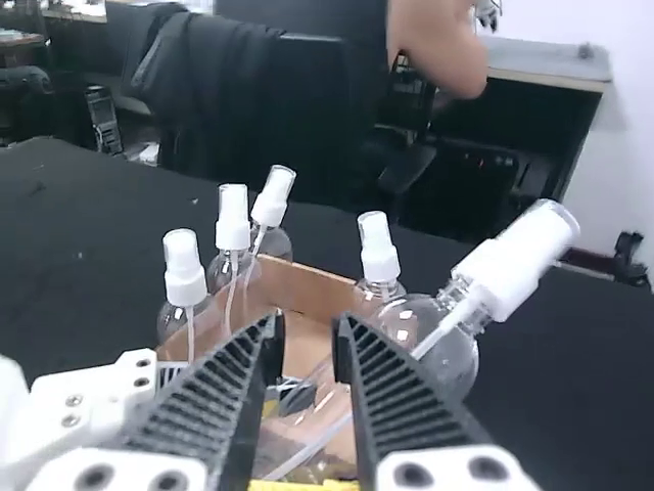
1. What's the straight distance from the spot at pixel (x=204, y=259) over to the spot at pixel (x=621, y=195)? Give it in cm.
roughly 156.1 cm
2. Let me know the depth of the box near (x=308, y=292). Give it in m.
roughly 0.385 m
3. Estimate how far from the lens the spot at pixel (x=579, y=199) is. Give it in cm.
roughly 164.2 cm
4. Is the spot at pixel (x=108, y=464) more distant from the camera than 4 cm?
yes
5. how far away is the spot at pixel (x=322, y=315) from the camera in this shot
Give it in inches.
roughly 15.3 in
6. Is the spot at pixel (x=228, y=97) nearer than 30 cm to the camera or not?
no
